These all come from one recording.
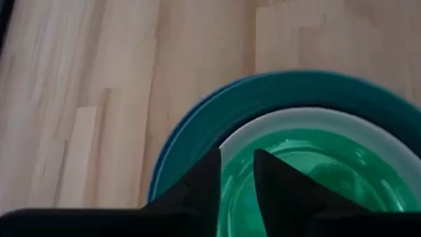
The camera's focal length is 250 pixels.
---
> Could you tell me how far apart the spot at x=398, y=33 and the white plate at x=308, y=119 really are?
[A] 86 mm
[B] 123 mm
B
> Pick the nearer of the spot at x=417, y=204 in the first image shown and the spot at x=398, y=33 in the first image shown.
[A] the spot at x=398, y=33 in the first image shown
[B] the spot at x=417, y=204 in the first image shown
B
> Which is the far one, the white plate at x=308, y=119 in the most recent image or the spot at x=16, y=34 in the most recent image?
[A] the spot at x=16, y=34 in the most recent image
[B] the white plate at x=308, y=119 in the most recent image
A
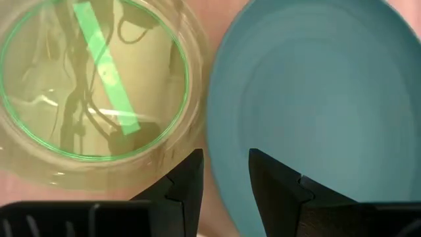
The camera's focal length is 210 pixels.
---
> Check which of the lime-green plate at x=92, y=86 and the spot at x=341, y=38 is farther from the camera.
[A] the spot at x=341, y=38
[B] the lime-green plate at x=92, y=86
A
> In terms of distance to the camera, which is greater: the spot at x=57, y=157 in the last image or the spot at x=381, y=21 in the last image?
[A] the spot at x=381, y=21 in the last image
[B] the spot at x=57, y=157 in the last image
A
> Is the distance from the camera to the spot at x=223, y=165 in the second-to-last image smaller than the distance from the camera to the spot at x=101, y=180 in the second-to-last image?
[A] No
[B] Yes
B
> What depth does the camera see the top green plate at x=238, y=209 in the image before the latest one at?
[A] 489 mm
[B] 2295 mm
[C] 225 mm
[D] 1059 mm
C
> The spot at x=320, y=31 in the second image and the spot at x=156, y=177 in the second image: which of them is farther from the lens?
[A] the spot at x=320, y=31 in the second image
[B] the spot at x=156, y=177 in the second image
A
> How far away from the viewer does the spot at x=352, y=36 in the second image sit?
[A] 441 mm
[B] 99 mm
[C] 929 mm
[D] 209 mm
D
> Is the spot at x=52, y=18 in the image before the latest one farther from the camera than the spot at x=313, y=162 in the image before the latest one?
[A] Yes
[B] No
A
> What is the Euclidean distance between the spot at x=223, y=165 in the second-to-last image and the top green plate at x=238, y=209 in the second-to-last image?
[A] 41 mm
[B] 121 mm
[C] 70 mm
A
